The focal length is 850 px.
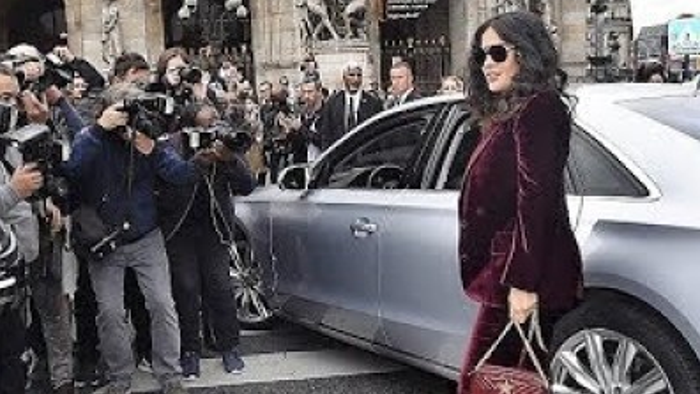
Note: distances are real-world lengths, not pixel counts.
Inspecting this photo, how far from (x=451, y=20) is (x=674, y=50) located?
14.3 m

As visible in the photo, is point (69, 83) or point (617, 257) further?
point (69, 83)

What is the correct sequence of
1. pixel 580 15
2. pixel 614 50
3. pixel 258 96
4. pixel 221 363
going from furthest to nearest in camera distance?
pixel 614 50
pixel 580 15
pixel 258 96
pixel 221 363

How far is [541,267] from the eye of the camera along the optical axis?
2726mm

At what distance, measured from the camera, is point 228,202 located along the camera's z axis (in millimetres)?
5467

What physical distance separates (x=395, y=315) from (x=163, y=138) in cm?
170

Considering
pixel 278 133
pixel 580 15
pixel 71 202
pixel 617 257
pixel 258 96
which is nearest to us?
pixel 617 257

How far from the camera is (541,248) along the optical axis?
8.89ft

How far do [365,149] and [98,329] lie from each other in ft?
6.18

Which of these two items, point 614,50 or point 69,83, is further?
point 614,50

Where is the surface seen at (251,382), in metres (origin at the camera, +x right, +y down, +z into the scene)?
(-0.58, 1.10, 5.01)

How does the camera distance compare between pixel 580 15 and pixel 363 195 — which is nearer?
pixel 363 195

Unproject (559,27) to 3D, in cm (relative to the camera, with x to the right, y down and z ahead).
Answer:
(694, -563, 2868)

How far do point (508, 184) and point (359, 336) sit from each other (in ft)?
7.32

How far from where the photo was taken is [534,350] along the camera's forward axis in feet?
9.32

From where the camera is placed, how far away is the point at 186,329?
518 cm

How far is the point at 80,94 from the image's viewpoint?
21.0 ft

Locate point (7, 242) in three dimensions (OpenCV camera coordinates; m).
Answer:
(-1.42, 0.19, 3.47)

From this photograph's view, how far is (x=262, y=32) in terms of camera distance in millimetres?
25406

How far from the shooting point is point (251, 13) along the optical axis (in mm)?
25519

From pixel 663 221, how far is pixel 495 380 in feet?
2.97

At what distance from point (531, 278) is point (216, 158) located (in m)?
2.79

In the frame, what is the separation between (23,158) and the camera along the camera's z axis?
365 centimetres
